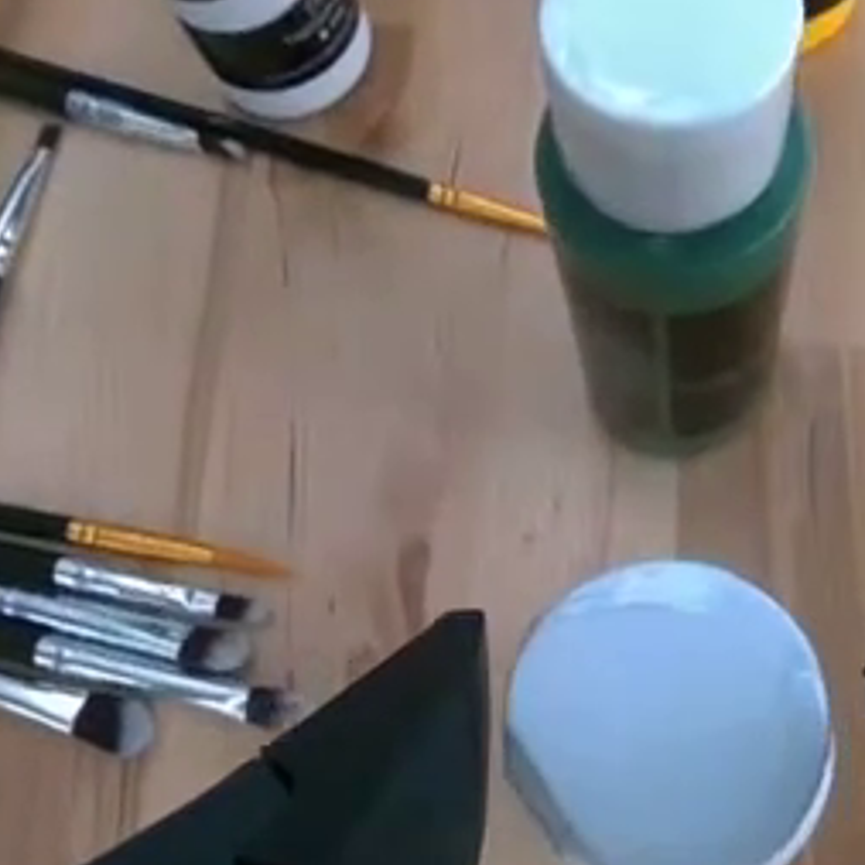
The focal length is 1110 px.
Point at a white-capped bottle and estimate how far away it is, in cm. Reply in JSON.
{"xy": [664, 729], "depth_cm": 10.1}
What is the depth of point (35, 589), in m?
0.20
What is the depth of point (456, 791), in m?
0.09
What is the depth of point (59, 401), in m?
0.21
